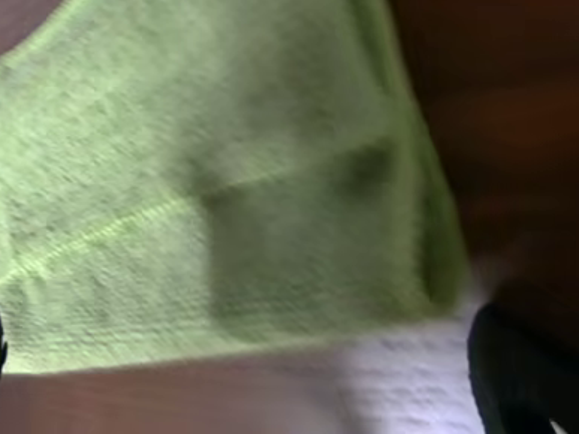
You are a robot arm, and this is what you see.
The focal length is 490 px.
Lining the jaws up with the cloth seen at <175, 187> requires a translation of 1.6 cm left and 0.8 cm up.
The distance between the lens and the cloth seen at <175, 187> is 13.6 cm.
